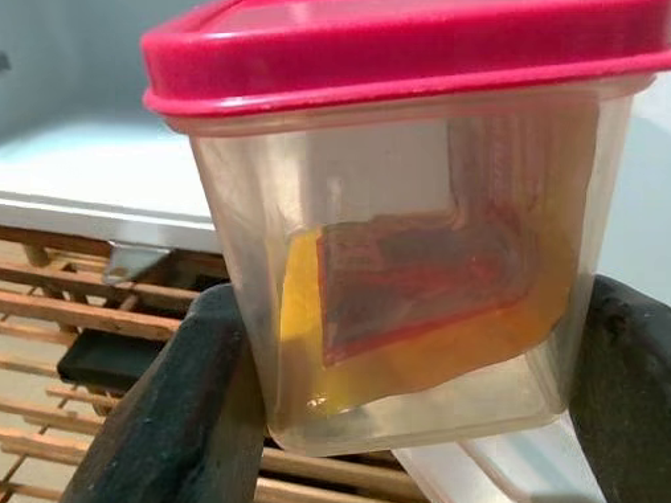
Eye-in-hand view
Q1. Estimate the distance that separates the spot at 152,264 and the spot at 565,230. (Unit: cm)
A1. Around 33.5 cm.

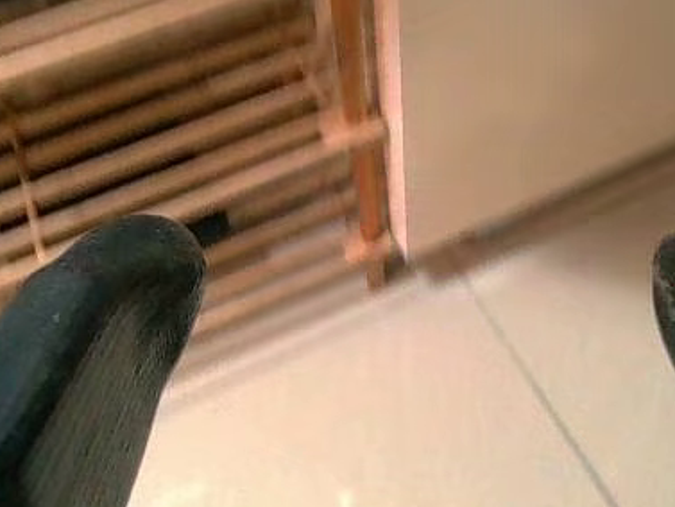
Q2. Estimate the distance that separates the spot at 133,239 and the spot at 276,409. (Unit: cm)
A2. Around 71.0 cm.

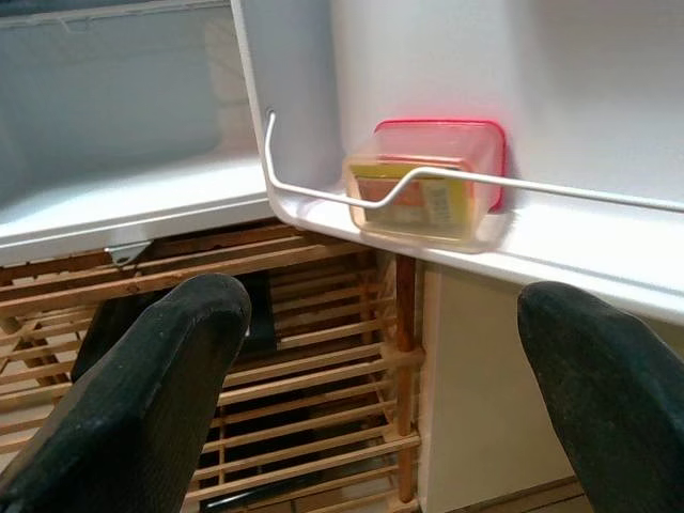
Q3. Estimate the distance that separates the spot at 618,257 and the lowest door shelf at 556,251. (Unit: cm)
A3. Around 2.9 cm.

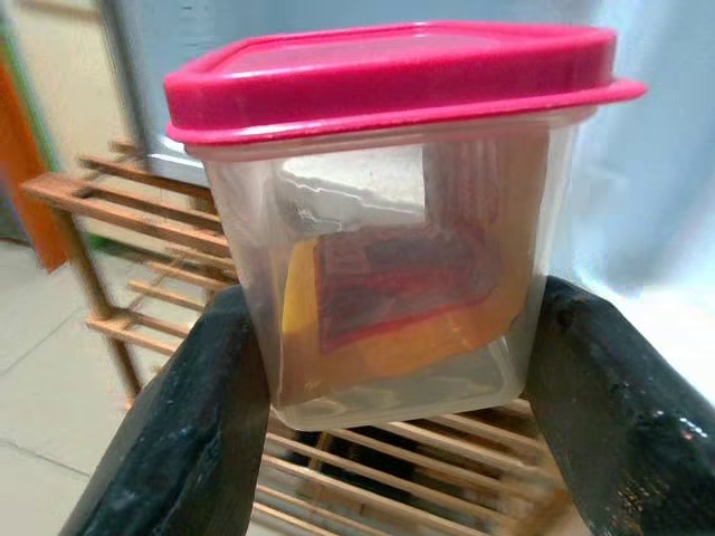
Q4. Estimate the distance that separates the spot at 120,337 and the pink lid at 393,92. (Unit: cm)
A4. Around 56.4 cm.

